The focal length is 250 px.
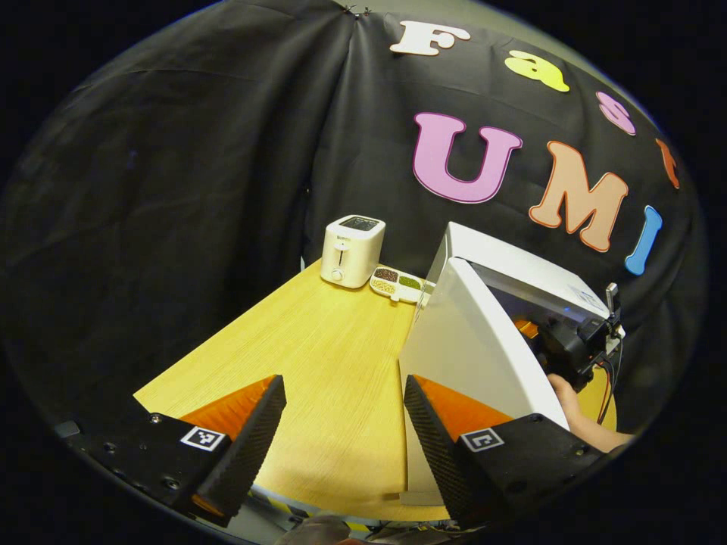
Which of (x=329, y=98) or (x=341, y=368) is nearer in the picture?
(x=341, y=368)

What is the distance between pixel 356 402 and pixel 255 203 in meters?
0.585

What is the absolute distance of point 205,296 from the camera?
527 millimetres

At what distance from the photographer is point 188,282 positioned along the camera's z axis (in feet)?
1.528

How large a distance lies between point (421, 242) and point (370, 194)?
23.3 cm

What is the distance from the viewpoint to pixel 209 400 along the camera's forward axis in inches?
9.88

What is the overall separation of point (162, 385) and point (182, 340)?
1.011 feet

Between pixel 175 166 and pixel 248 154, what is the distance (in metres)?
0.194

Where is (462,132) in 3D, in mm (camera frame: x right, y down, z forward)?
(292, -457, 543)

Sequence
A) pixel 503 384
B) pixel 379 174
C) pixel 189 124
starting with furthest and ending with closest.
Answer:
pixel 379 174, pixel 189 124, pixel 503 384

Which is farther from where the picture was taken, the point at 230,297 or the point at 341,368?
the point at 230,297

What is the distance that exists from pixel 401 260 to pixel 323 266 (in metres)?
0.279

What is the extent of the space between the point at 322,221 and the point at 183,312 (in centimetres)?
54.0

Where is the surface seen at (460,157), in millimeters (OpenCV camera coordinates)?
(282, -375, 583)

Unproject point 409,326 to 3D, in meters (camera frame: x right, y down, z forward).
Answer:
(0.107, 0.141, 0.540)

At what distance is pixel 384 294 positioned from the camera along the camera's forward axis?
0.626m

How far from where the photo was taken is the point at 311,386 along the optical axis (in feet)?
1.103

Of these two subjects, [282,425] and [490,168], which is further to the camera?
[490,168]

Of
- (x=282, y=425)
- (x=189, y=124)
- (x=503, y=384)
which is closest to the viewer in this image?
(x=503, y=384)

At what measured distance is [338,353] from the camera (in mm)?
417

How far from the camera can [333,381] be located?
14.04 inches

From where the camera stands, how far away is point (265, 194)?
23.83 inches

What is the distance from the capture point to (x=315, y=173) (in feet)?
2.353
